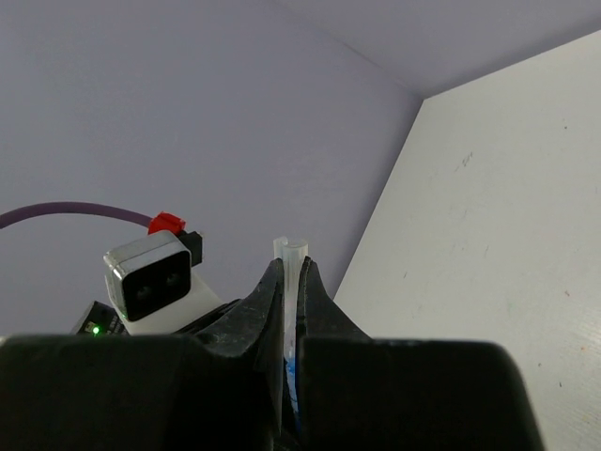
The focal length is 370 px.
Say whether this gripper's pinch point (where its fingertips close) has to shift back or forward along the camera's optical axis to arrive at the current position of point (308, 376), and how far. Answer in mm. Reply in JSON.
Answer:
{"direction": "back", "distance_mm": 116}

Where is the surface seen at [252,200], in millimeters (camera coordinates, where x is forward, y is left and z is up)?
(790, 119, 49)

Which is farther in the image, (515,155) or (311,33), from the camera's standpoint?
(311,33)

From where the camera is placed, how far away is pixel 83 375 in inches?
1.28

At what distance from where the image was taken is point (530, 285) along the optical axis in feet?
1.326

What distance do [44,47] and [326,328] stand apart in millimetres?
831

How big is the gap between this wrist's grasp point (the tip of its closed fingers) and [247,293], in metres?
0.677

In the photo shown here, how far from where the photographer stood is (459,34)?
0.626 meters

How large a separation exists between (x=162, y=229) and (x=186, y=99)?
1.909 feet

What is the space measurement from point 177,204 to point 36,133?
10.88 inches

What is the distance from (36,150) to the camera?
673mm

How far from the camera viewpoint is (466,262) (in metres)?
0.508

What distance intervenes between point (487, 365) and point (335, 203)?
0.811 m

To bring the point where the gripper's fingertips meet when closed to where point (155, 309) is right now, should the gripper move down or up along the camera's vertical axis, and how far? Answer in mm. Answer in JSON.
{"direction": "down", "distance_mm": 34}

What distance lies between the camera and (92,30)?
26.88 inches

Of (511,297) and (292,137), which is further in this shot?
(292,137)

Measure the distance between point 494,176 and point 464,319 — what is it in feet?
0.696

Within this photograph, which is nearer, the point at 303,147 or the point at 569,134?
the point at 569,134

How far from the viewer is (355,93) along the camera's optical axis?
83.6 cm

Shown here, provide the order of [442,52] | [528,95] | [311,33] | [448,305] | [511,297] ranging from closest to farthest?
[511,297]
[448,305]
[528,95]
[442,52]
[311,33]

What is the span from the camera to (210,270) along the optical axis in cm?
77.7

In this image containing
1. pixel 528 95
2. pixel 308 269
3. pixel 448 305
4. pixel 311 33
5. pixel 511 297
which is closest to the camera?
pixel 308 269

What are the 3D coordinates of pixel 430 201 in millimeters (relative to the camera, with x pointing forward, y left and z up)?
(649, -215, 39)

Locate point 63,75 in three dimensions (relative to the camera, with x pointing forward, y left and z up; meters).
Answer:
(0.676, 0.453, 0.274)

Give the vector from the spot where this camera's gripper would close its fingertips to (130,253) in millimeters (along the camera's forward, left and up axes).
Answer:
(57, 94, 2)

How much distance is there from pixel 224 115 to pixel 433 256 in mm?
496

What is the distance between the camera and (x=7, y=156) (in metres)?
0.662
